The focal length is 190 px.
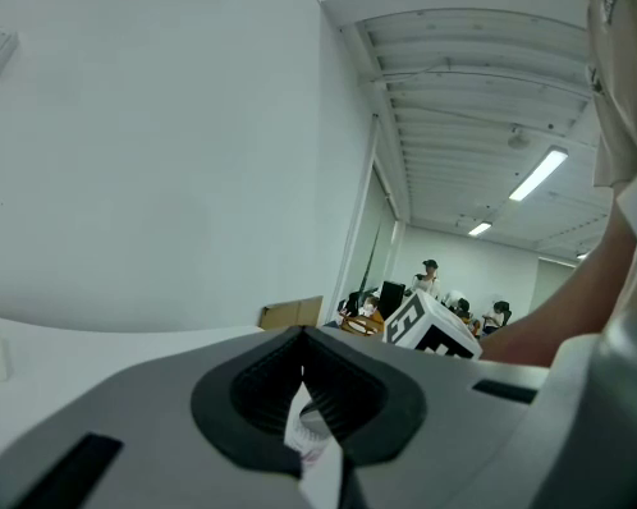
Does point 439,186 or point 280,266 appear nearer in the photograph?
point 280,266

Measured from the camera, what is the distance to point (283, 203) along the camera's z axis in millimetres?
809

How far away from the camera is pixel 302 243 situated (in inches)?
40.17

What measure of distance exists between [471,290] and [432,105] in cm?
418.3

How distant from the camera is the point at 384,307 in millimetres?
3472

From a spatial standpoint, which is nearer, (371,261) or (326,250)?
(326,250)

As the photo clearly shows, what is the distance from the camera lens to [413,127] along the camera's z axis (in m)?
1.793

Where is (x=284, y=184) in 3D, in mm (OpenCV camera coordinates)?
(-144, -299, 782)

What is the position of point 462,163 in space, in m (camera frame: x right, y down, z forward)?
(1.961, -1.172, 2.113)

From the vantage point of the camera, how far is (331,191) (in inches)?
46.09

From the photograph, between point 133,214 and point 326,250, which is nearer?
point 133,214

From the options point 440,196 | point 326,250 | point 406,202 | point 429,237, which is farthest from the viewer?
point 429,237

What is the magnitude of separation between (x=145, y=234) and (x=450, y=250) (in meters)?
5.115

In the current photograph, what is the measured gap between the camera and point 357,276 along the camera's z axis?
2902 mm

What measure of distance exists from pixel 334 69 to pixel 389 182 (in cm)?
221.1

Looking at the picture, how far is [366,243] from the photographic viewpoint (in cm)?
287.3

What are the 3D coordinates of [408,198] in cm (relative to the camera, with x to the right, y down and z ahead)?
(193.6, -115.1, 383.0)

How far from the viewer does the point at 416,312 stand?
16.7cm

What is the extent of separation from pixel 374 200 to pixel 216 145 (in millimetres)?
2556

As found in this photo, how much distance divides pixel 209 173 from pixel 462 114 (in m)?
2.229

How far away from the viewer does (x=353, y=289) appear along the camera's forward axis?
2913mm

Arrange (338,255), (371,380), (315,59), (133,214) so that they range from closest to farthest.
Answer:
(371,380)
(133,214)
(315,59)
(338,255)

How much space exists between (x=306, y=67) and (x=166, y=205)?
2.875ft
